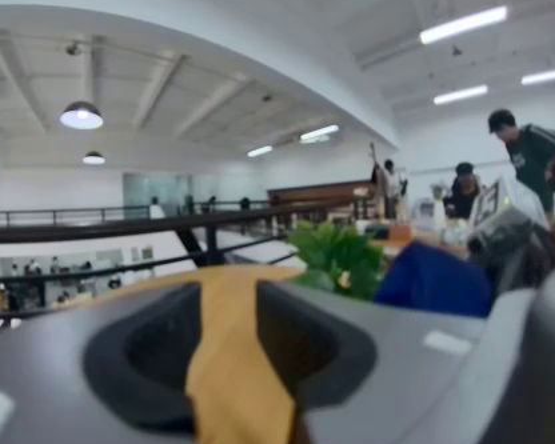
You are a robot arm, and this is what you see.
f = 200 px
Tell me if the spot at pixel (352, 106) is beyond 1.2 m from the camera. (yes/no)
Yes.
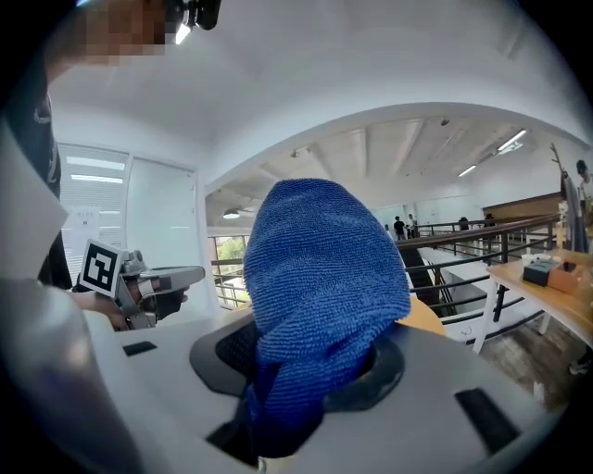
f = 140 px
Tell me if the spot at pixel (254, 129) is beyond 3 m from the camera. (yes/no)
No.
